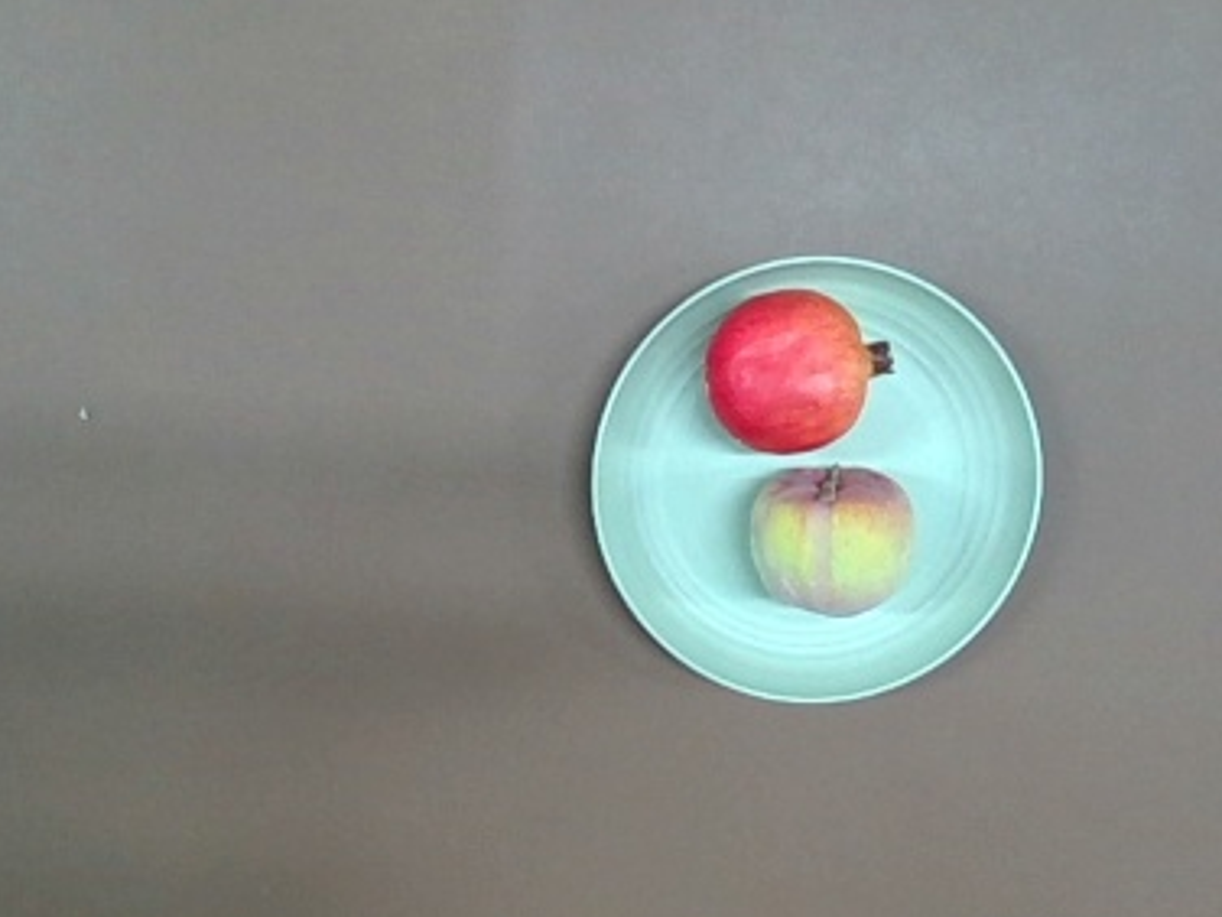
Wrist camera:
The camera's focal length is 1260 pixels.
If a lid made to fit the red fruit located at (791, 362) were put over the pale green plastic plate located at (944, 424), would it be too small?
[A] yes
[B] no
A
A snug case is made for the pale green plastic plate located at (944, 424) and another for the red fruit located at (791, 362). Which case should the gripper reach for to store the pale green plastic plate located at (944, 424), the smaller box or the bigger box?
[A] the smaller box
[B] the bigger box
B
